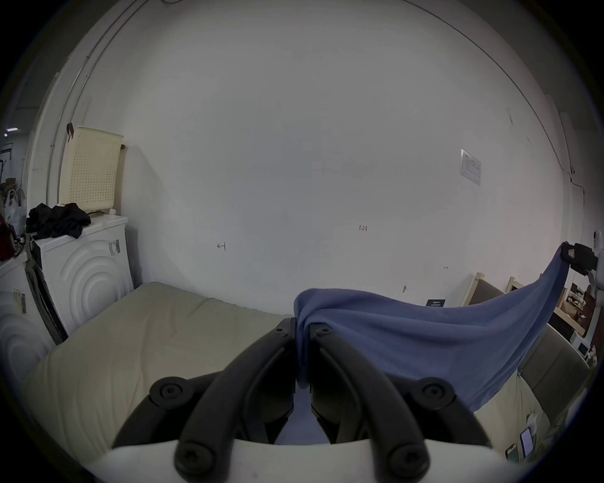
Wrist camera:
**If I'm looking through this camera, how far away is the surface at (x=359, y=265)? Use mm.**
About 835mm

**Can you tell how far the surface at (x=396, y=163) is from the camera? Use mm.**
About 718mm

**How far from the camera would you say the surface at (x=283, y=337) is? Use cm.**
About 8.3cm

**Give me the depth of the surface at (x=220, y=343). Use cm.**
About 55.1cm

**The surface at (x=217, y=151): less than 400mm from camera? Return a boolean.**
False

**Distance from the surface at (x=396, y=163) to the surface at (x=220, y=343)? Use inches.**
About 42.3in

